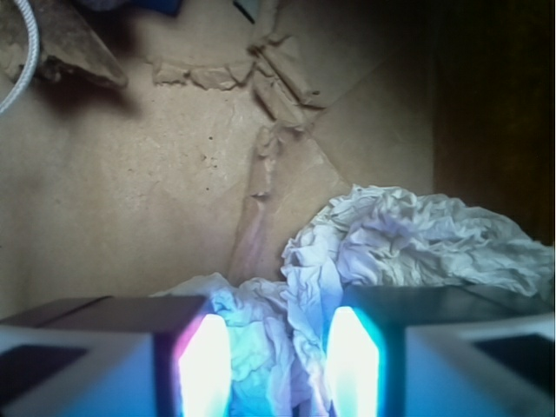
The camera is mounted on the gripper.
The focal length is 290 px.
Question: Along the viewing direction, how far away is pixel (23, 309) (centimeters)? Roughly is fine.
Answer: 6

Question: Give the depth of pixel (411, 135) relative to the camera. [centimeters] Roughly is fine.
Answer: 8

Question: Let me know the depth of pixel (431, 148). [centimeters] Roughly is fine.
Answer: 8

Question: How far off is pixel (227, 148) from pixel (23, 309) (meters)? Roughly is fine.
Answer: 0.06

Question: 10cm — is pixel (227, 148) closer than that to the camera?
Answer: Yep.

